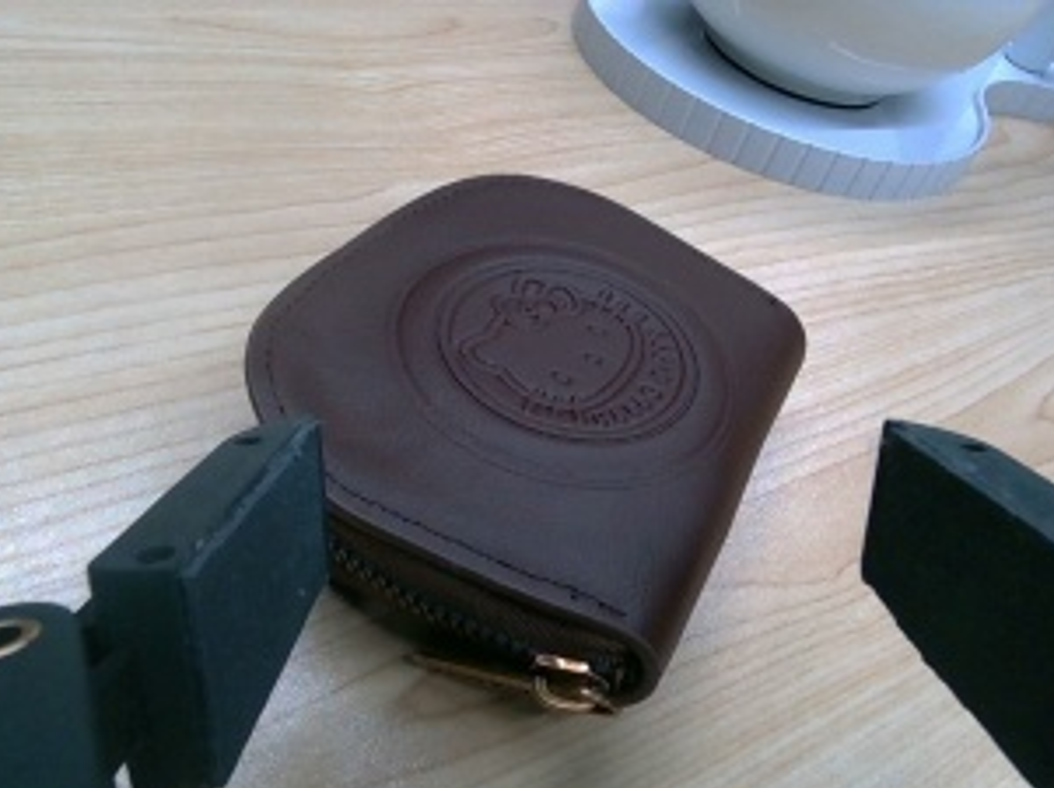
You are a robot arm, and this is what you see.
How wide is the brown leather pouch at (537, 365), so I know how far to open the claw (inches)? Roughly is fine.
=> 3
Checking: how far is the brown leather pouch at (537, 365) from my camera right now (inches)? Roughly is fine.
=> 5
